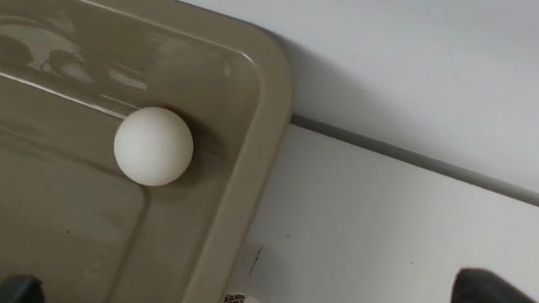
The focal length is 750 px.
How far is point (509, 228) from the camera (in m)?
0.367
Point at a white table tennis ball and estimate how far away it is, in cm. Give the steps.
Position in the image: (154, 137)
Opposite edges: (125, 118), (181, 174)
Size in the image = √((181 − 125)² + (174 − 118)²) = 79 px
Real size ≈ 4.0 cm
Depth = focal length × real size ÷ size in the image = 750 × 4.0 ÷ 79 = 38.0 cm
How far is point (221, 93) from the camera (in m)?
0.350
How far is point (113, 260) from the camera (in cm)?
38.3
